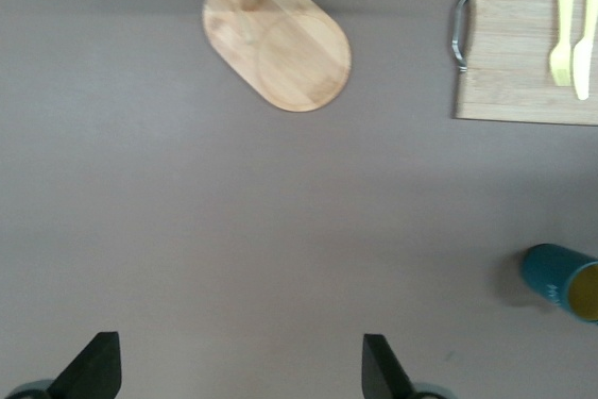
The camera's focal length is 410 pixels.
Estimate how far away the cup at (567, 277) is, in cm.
56.4
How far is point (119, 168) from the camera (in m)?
0.596
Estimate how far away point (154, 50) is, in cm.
57.1
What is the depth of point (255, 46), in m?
0.558
